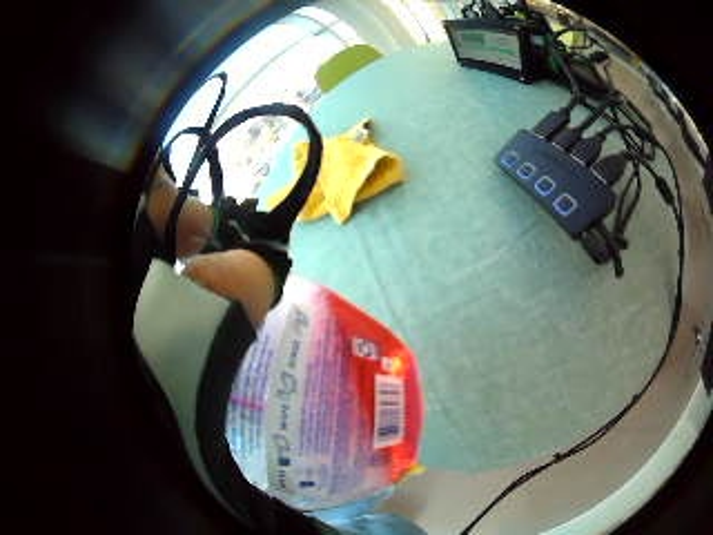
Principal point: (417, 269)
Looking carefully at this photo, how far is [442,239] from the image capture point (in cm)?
14.9

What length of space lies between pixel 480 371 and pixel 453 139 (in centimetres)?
21.9

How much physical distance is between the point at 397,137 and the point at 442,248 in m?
0.155

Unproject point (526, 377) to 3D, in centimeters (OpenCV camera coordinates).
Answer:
(8.6, 8.6, 11.1)

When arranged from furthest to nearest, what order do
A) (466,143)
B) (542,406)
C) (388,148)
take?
(388,148) > (466,143) > (542,406)

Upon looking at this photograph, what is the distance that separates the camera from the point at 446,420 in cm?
13.1

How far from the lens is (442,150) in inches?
6.25

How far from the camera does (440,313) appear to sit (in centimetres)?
14.5

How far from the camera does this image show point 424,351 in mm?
147

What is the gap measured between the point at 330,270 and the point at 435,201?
14.1 centimetres

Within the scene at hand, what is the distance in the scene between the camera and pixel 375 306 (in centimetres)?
17.0

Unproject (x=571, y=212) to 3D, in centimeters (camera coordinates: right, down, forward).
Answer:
(9.4, -3.5, 8.2)

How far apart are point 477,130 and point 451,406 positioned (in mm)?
269

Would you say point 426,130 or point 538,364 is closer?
point 538,364

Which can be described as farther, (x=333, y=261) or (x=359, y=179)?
(x=333, y=261)

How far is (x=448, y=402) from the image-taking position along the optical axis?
0.133m

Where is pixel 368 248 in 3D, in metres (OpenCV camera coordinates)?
(-0.050, -0.022, 0.180)

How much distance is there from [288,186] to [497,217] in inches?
14.26

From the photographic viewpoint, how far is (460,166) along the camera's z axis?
0.491 ft

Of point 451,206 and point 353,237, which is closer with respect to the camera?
point 451,206

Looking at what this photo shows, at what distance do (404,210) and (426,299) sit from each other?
0.278 ft

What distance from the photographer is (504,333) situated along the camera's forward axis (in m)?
0.123

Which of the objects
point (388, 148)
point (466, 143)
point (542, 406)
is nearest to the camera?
point (542, 406)
